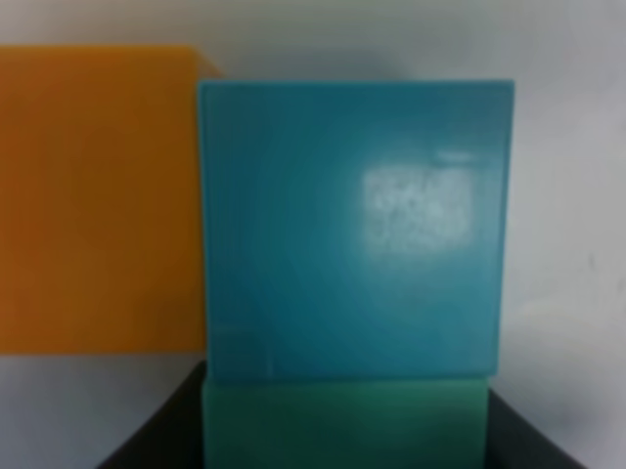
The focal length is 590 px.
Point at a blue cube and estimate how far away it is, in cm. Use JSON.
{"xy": [355, 230], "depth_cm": 8.2}
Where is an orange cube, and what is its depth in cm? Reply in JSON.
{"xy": [97, 199], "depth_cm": 8.3}
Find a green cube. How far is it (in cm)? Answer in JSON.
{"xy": [344, 421], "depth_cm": 8.6}
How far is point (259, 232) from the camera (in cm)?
8.1
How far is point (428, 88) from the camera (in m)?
0.08
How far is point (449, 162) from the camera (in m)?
0.08
